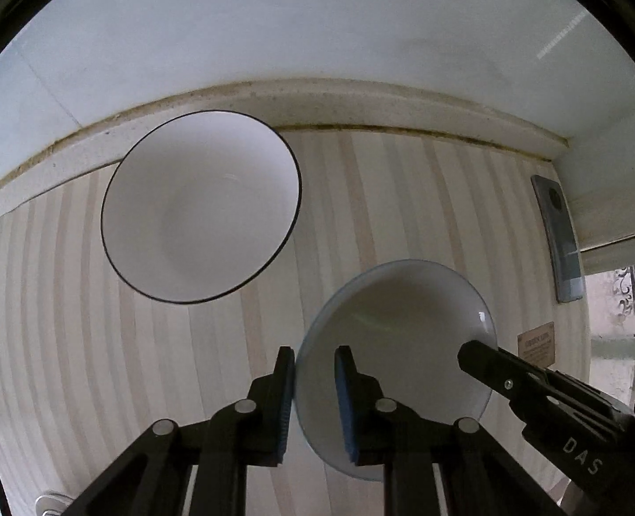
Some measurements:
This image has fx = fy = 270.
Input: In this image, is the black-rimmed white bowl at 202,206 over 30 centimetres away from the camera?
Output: No.
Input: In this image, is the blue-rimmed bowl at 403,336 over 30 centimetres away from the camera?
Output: No.
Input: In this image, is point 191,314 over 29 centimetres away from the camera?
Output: No.
